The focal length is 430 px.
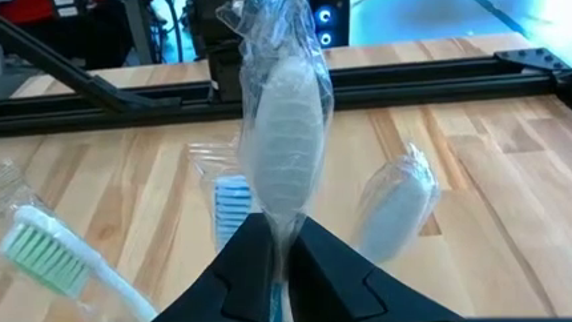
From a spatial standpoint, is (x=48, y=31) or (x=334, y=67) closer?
(x=334, y=67)

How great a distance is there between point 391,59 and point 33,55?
441 mm

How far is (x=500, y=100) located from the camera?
1.658ft

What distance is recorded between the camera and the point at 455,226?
36.1 cm

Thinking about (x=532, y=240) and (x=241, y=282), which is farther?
(x=532, y=240)

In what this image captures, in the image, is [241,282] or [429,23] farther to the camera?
[429,23]

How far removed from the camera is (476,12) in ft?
9.053

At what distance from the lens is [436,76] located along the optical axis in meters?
0.540

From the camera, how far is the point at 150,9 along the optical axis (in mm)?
1541

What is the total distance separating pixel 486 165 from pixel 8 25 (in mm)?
513

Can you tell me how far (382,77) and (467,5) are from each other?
105.11 inches

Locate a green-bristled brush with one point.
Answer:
(44,257)

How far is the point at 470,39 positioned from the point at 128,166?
1.609 feet

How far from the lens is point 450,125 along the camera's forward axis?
47.3 cm

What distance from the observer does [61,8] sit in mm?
1497

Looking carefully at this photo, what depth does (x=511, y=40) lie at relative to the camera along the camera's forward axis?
0.611m

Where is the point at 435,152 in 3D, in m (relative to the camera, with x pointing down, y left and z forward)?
(-0.008, -0.145, 0.440)

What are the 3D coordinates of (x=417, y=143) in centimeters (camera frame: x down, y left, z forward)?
(-1.8, -13.1, 45.4)
